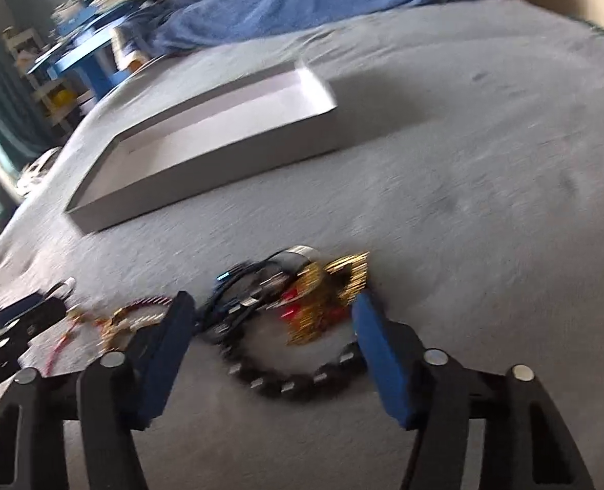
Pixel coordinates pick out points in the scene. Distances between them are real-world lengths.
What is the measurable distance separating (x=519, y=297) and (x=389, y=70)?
0.347 meters

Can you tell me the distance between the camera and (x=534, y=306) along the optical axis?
129mm

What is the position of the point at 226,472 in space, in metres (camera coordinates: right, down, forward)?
(-0.032, 0.108, 0.117)

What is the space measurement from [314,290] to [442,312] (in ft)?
0.226

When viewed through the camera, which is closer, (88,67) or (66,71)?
(66,71)

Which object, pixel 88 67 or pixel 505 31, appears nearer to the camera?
pixel 505 31

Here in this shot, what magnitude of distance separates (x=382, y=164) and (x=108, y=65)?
2206mm

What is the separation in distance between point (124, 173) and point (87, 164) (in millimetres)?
172

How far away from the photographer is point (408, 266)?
6.79 inches

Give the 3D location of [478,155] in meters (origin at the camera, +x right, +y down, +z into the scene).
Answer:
(0.141, -0.067, 0.214)

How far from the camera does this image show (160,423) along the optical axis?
140mm

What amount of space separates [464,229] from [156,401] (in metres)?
0.182

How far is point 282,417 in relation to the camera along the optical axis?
0.133 meters

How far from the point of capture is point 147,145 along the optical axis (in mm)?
413

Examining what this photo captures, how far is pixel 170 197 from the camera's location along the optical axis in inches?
10.85

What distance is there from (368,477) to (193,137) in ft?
1.302

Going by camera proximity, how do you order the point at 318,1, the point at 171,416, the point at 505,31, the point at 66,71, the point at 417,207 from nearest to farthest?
the point at 171,416
the point at 417,207
the point at 505,31
the point at 318,1
the point at 66,71

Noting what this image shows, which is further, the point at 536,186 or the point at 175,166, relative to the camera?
the point at 175,166

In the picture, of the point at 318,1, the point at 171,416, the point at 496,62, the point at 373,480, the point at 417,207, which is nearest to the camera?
the point at 373,480

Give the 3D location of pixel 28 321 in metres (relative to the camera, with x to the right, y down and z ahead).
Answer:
(-0.176, 0.056, 0.145)

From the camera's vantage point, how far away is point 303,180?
25.2 centimetres

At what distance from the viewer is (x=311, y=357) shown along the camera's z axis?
0.153m

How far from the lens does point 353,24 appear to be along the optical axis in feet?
2.071
